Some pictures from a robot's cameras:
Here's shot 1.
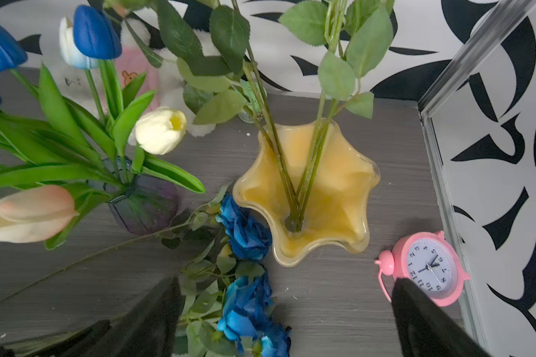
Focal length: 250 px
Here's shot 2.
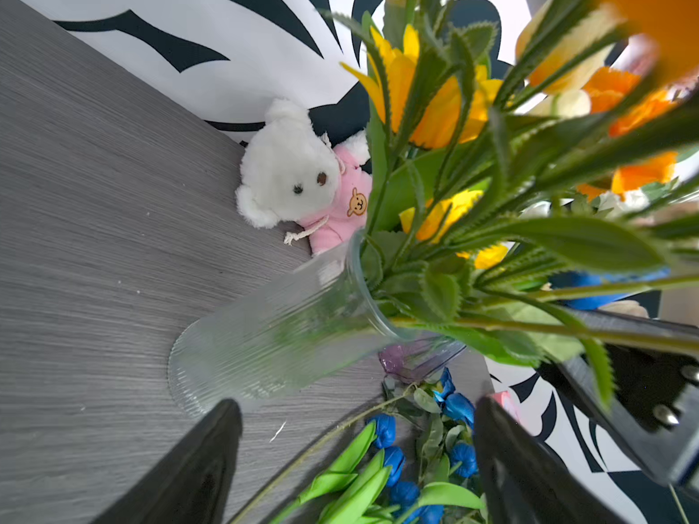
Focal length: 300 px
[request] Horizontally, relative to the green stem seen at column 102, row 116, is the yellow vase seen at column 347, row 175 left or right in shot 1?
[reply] Right
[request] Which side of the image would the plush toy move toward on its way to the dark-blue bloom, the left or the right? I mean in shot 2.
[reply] Right
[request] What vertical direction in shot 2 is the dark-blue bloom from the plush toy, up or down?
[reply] Down
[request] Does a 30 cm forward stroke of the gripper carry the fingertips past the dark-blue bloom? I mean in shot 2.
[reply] Yes
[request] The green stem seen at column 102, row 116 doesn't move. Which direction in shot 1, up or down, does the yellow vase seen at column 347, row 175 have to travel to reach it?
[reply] Up
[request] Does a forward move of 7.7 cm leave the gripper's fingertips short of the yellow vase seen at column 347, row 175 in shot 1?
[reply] Yes
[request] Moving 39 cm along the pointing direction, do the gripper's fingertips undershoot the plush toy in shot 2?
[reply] No
